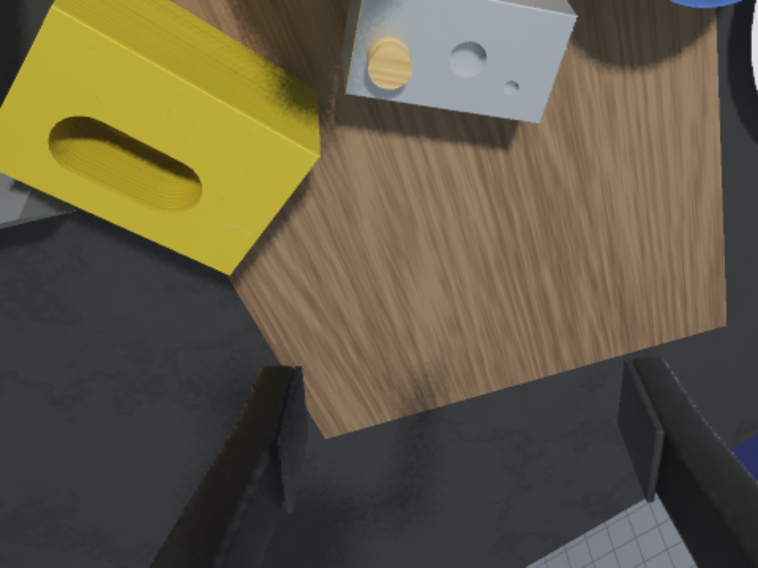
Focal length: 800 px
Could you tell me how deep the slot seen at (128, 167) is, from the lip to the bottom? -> 1.7 inches
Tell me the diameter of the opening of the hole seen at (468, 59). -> 0.6 inches
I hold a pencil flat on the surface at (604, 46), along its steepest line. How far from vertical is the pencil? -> 90 degrees
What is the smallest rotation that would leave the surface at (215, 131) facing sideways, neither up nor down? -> 90 degrees
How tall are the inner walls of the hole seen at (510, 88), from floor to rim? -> 0.2 inches
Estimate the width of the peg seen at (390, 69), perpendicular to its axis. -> 0.7 inches
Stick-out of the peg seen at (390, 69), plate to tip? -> 0.4 inches
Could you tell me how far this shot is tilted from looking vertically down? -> 40 degrees
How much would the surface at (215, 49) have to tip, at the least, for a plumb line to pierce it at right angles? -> 90 degrees
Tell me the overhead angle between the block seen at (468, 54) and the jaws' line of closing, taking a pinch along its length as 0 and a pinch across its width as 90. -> 13 degrees
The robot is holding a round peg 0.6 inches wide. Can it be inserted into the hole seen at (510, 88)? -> No
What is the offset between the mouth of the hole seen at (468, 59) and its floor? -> 0.3 inches
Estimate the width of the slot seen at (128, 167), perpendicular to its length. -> 1.1 inches
